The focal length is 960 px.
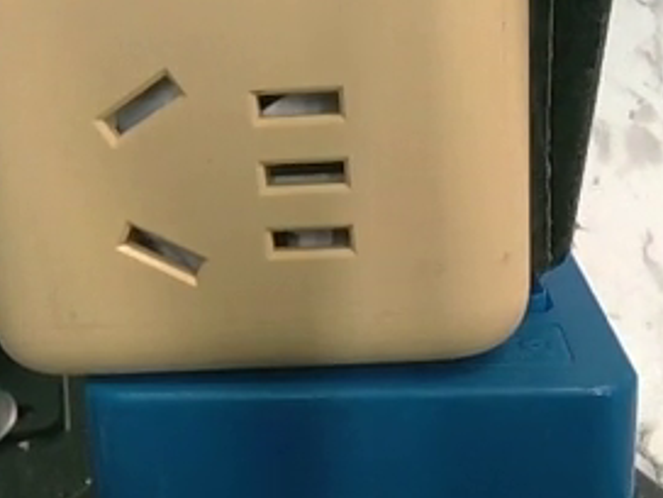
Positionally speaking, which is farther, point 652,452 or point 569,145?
point 652,452

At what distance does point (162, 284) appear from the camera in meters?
0.095

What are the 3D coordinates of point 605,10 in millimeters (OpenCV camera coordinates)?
(27, -23, 93)

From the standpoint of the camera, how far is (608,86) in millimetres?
555

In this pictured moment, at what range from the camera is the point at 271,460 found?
0.098m

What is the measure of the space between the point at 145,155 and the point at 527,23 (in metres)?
0.038

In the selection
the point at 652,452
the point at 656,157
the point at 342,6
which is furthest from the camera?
the point at 656,157

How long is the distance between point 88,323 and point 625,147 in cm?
47.8

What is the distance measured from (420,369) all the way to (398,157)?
0.023 meters

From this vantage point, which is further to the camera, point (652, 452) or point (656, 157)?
point (656, 157)

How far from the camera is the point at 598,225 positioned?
0.503 meters

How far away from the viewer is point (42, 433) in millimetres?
434

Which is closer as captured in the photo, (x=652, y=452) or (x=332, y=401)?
(x=332, y=401)

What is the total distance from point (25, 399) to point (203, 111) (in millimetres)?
380

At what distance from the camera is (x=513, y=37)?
3.52 inches

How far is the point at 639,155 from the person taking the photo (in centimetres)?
52.9

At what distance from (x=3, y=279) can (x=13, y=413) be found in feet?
1.181

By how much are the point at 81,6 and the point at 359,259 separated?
33 millimetres

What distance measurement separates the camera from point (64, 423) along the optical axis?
43.8cm

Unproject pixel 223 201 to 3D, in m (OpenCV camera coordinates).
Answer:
(-0.010, -0.004, 0.092)

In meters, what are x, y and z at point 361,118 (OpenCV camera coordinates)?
(0.003, -0.012, 0.089)

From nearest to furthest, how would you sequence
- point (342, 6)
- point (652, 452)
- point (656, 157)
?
point (342, 6)
point (652, 452)
point (656, 157)

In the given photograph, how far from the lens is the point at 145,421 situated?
99 mm
